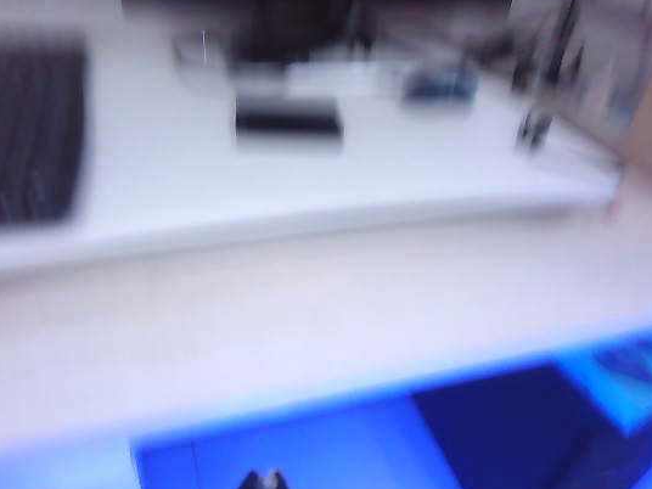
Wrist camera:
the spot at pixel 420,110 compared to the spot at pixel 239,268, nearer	The spot at pixel 239,268
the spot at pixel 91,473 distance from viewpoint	23.1 inches
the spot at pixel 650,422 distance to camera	31.1 inches
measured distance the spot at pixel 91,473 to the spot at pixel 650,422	29.3 inches
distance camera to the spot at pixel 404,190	20.9 inches
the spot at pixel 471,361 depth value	17.6 inches
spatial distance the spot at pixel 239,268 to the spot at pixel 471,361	8.5 inches
